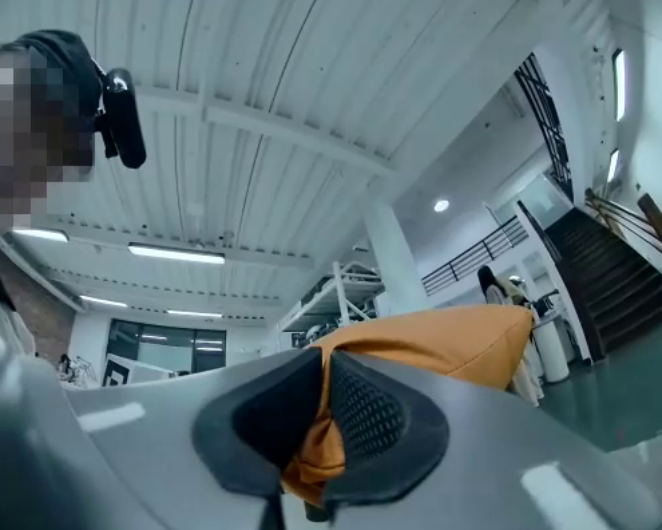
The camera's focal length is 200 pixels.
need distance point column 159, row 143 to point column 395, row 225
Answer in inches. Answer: about 90.2 inches
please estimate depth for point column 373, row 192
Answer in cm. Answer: about 201.7 centimeters
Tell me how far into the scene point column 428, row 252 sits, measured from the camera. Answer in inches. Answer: about 301.1 inches
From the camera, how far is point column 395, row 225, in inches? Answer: about 75.9 inches
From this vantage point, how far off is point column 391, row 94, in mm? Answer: about 1247 millimeters
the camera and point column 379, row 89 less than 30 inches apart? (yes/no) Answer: no
